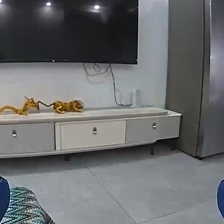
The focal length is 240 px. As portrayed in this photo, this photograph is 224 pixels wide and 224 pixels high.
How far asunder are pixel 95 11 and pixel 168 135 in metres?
1.31

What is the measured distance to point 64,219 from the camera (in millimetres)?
1193

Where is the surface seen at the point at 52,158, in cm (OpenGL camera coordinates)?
(-51.4, -39.9, -203.5)

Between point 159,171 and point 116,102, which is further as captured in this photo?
point 116,102

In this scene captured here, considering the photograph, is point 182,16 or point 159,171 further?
point 182,16

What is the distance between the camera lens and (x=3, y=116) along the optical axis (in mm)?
1742

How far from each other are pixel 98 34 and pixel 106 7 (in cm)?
26.9

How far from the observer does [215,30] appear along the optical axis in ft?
6.15

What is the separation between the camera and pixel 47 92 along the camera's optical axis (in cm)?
201.9

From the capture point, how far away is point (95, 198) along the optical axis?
144.2 cm

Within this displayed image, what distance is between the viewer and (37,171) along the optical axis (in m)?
1.77

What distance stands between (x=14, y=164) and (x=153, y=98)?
1.48m

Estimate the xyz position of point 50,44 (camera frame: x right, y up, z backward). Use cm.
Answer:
(-50.4, 55.0, -190.5)

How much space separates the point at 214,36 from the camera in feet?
6.18

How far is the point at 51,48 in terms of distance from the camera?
1.91 m

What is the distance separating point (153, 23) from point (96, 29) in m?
0.66

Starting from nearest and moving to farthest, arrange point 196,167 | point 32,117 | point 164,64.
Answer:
point 32,117 → point 196,167 → point 164,64
